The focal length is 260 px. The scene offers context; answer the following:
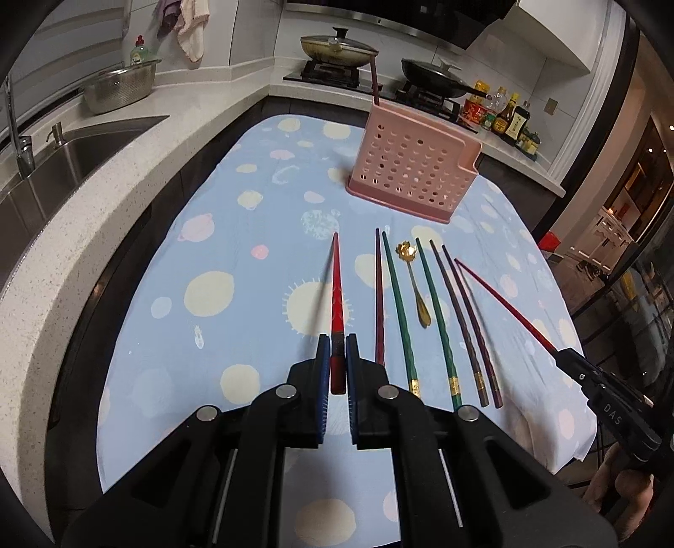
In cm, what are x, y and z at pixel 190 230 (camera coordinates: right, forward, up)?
(-17.3, 26.7, 5.0)

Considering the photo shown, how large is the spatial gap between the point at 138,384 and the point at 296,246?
0.222 metres

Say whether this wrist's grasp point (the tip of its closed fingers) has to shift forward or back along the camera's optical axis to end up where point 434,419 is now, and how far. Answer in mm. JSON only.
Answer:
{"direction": "back", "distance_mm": 68}

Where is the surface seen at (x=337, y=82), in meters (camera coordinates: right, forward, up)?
(-0.001, 0.771, 0.705)

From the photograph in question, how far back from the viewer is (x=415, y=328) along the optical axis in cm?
26.2

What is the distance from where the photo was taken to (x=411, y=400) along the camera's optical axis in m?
0.067

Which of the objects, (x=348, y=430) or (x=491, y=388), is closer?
(x=348, y=430)

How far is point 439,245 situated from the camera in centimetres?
36.2

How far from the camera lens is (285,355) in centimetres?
21.3

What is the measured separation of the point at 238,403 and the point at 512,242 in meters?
0.535

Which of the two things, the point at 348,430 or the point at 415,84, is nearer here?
the point at 348,430

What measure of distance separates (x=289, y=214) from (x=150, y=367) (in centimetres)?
23.9

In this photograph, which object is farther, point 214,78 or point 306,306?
point 214,78

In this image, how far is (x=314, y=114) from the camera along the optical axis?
2.370 ft

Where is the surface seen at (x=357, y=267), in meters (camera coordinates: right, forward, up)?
(0.022, 0.295, 0.007)

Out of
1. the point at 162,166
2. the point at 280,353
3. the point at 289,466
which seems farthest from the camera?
the point at 162,166

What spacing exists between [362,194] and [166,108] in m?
0.489

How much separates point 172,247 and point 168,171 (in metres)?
0.127

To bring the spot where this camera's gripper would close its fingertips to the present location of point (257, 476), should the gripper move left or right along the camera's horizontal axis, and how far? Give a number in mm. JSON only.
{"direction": "left", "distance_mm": 17}

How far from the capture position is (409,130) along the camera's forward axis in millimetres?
298

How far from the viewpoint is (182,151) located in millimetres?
304

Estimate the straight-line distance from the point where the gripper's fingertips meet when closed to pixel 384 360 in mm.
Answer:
119

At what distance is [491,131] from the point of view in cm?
104.8

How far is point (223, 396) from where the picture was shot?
17.7 centimetres

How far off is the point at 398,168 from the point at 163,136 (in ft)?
1.228

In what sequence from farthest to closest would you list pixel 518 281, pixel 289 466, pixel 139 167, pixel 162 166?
1. pixel 518 281
2. pixel 162 166
3. pixel 139 167
4. pixel 289 466

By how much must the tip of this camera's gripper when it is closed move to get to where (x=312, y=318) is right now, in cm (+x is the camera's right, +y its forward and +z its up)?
(-2.3, 11.2, -0.8)
